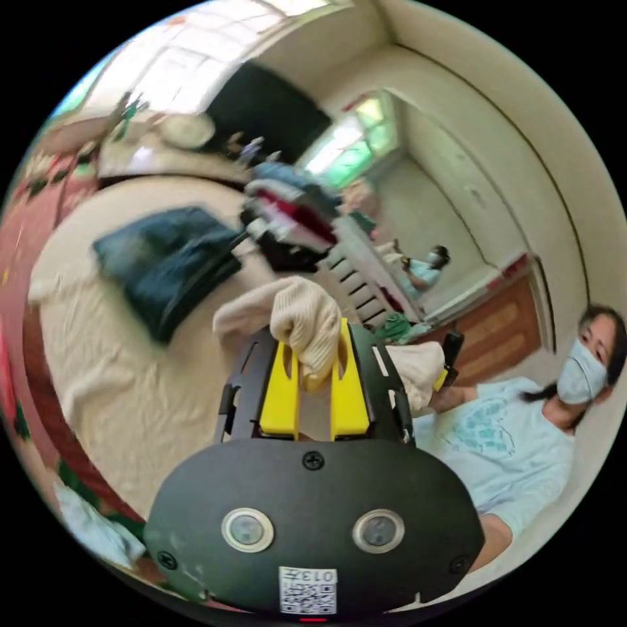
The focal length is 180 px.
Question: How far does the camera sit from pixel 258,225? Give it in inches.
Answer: Pixel 258,225 sits about 17.7 in away.

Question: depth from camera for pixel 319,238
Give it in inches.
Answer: About 20.9 in.

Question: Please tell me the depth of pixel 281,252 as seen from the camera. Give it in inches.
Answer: Estimated at 18.6 in.

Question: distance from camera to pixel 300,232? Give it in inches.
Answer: Somewhere near 18.3 in.

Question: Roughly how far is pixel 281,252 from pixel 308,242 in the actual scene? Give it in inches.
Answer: It's about 3.5 in.

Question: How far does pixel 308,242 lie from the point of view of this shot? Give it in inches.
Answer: It's 19.8 in away.

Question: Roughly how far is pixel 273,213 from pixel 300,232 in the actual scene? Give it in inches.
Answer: The distance is about 3.6 in.

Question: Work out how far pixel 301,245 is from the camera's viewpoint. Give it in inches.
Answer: The depth is 19.3 in.

